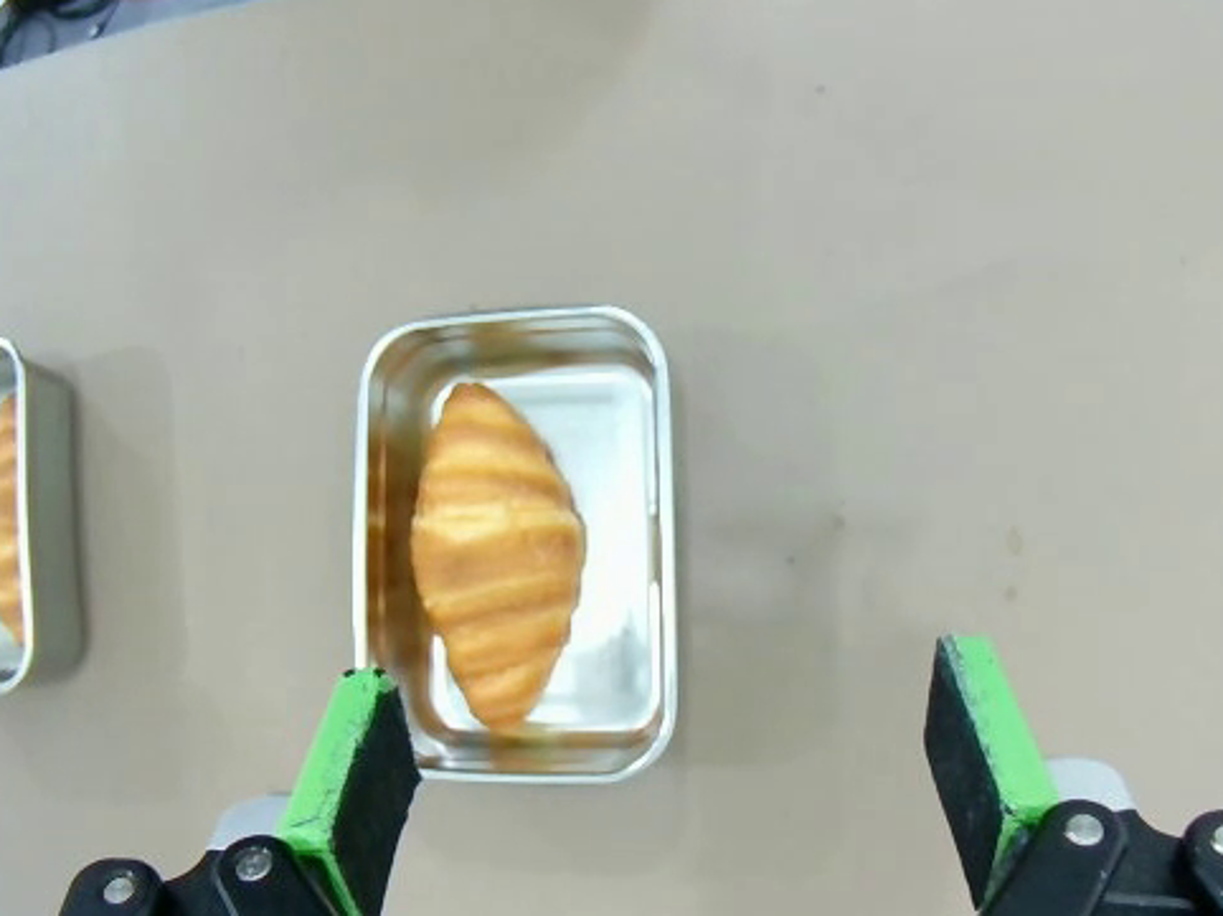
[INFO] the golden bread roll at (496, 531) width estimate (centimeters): 6.8
